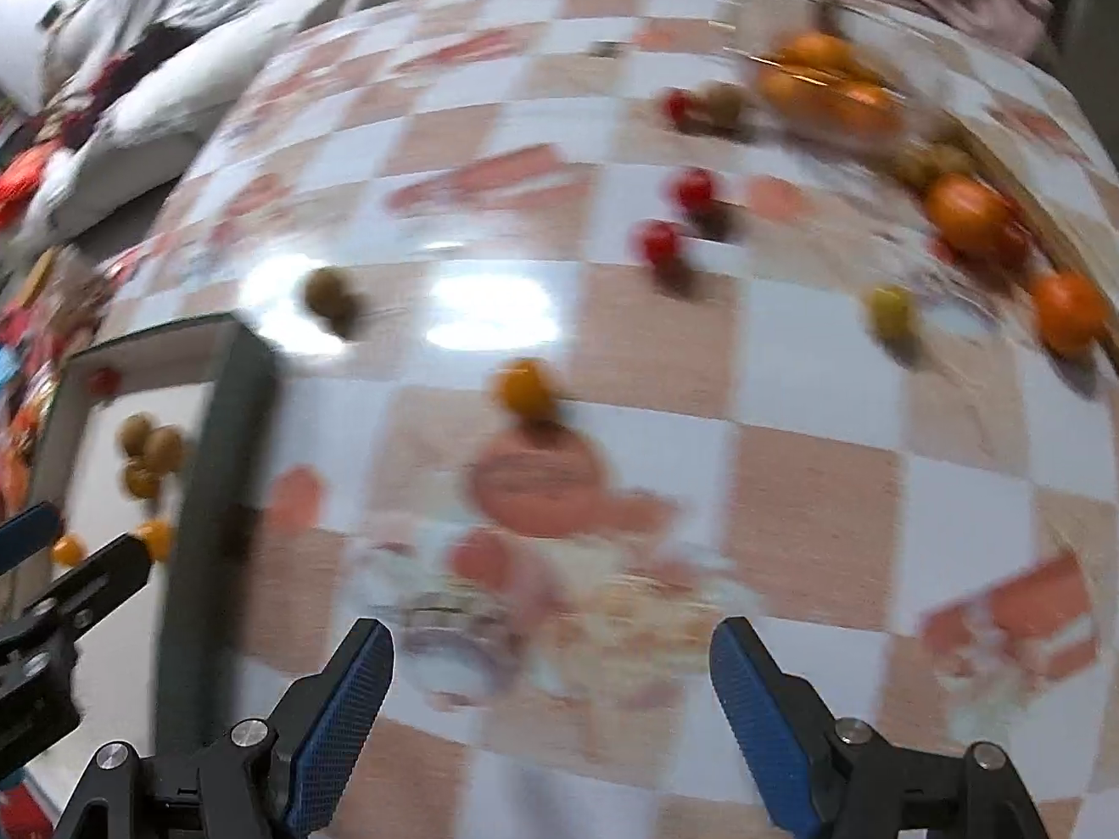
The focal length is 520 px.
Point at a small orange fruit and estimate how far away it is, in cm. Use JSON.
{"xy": [527, 393], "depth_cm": 17.5}
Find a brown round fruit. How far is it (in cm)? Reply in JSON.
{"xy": [136, 427], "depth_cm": 21.0}
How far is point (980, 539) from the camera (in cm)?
14.2
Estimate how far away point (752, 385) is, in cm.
17.5
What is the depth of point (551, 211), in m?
0.213
